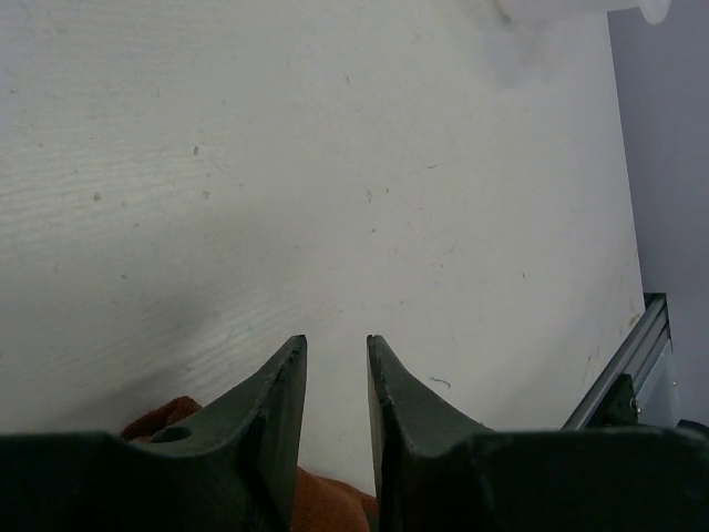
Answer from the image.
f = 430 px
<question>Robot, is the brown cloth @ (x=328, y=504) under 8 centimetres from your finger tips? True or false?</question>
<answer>false</answer>
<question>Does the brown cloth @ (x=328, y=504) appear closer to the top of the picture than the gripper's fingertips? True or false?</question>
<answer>false</answer>
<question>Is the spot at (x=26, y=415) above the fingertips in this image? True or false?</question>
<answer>false</answer>
